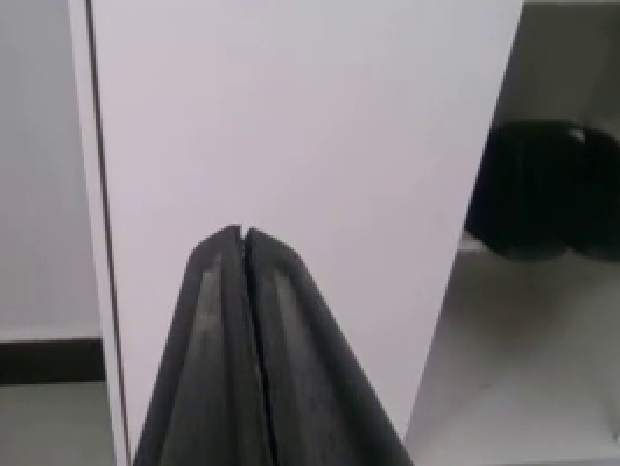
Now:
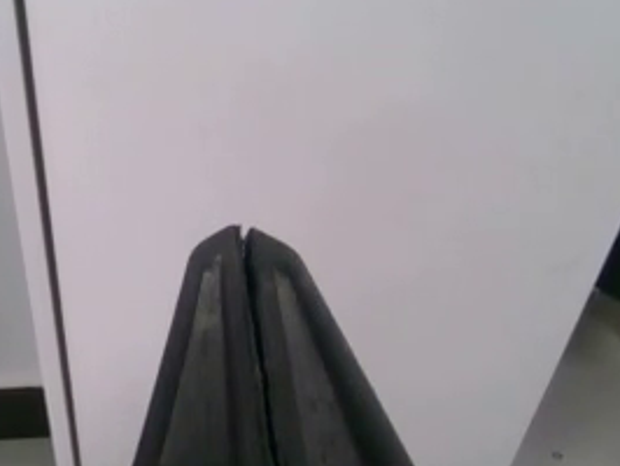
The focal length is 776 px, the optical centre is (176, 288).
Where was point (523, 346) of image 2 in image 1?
[423, 280]
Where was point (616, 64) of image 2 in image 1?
[456, 100]
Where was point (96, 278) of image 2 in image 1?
[144, 232]
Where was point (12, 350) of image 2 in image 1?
[63, 310]
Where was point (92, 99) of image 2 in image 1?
[145, 121]
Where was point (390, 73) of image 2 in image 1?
[320, 106]
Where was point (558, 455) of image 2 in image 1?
[486, 386]
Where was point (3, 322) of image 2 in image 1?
[56, 287]
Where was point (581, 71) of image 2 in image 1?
[435, 104]
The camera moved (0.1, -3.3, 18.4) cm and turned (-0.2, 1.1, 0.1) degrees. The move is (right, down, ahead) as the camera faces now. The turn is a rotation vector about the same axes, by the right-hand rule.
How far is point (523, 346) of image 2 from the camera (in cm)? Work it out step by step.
Match in image 1: (423, 280)
Lens distortion: small
With the camera's turn undone = (423, 280) rotated by (0.2, -1.1, -0.1) degrees = (407, 277)
Parallax in x = 407 − 523 = -116 px
Pixels from centre = 407 − 176 = 231 px
Depth = (focal length × move right − pixels from centre × move ahead) ÷ parallax = (776 × 0.1 − 231 × 18.4) ÷ (-116) = (77.6 − 4250.4) ÷ (-116) = -4172.8 ÷ (-116) = 36.0 cm
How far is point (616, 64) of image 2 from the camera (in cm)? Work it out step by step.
Match in image 1: (456, 100)
Lens distortion: small
With the camera's turn undone = (456, 100) rotated by (0.2, -1.1, -0.1) degrees = (439, 98)
Parallax in x = 439 − 616 = -177 px
Pixels from centre = 439 − 176 = 263 px
Depth = (focal length × move right − pixels from centre × move ahead) ÷ parallax = (776 × 0.1 − 263 × 18.4) ÷ (-177) = (77.6 − 4839.2) ÷ (-177) = -4761.6 ÷ (-177) = 26.9 cm
